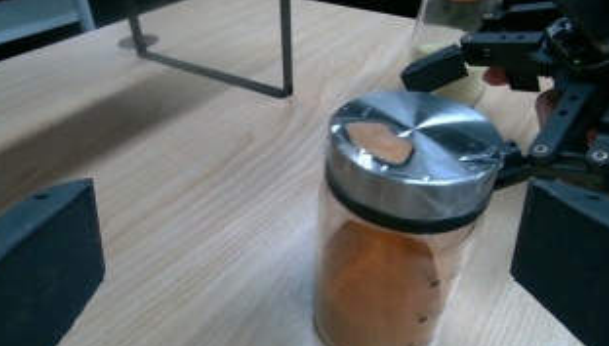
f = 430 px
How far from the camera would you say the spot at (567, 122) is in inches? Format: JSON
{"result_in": 7.7}
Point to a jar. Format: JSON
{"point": [397, 249]}
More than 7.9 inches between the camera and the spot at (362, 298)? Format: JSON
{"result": false}
